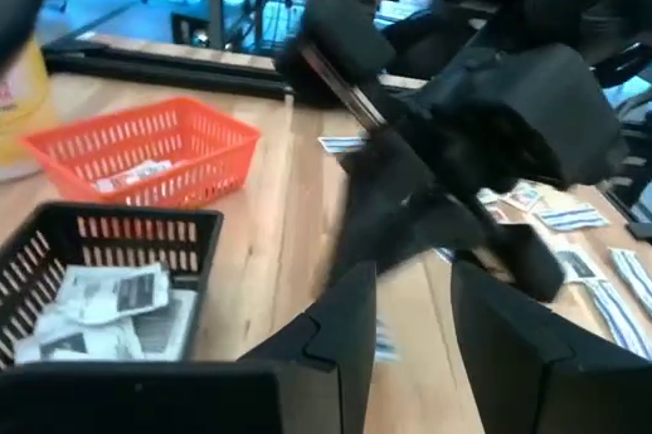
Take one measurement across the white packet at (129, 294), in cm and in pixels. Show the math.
True span ≈ 6.7 cm
Edge pixels: (59, 298), (168, 292)
Span in the image = sqrt((168 - 59)^2 + (298 - 292)^2) = 109 px
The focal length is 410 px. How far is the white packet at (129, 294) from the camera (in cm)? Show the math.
Distance = focal length * true span / span in the image = 410 * 6.7 / 109 = 25.2 cm
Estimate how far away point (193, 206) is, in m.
0.359
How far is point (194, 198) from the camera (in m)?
0.354
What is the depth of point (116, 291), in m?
0.262
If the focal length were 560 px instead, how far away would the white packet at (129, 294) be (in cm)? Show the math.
Distance = focal length * true span / span in the image = 560 * 6.7 / 109 = 34.4 cm
